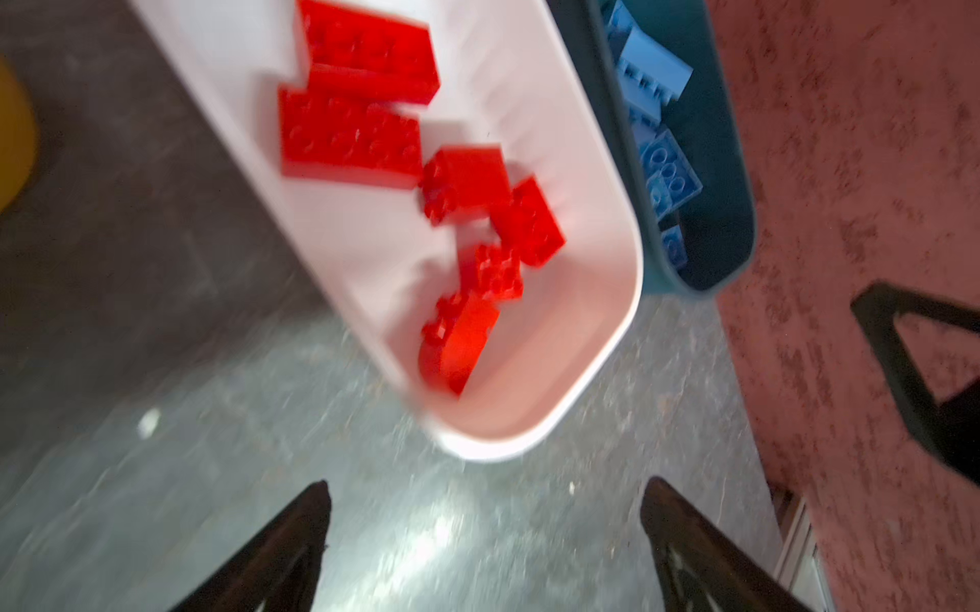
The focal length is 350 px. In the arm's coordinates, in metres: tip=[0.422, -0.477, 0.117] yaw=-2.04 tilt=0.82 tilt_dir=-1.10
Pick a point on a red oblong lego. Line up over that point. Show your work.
Red oblong lego: at (454, 334)
Where the gripper would land: (379, 440)
Offset right in the picture: about 0.023 m
Offset up in the picture: about 0.048 m
Picture right, in the arm's axes = (cos(yaw), sin(yaw)) = (cos(-2.04), sin(-2.04)) = (-0.452, -0.892)
Picture up, in the arm's axes = (-sin(yaw), cos(yaw)) = (0.892, -0.452)
Move = offset right * picture right + offset up * picture up = 0.023 * (-0.452, -0.892) + 0.048 * (0.892, -0.452) = (0.032, -0.042) m
Target = tip + move = (0.422, -0.477) + (0.032, -0.042) = (0.454, -0.519) m
Length of the move = sqrt(0.032^2 + (-0.042)^2) = 0.053 m
Lined up before the move (within 0.02 m)? 0.053 >= 0.02, so no
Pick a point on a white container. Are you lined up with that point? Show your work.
White container: at (375, 256)
Where the gripper would land: (379, 440)
Offset right in the picture: about -0.009 m
Offset up in the picture: about 0.088 m
Picture right, in the arm's axes = (cos(yaw), sin(yaw)) = (cos(-2.04), sin(-2.04)) = (-0.452, -0.892)
Picture up, in the arm's axes = (-sin(yaw), cos(yaw)) = (0.892, -0.452)
Move = offset right * picture right + offset up * picture up = -0.009 * (-0.452, -0.892) + 0.088 * (0.892, -0.452) = (0.083, -0.032) m
Target = tip + move = (0.422, -0.477) + (0.083, -0.032) = (0.505, -0.509) m
Length of the move = sqrt(0.083^2 + (-0.032)^2) = 0.089 m
Lined up (within 0.02 m)? 0.089 >= 0.02, so no
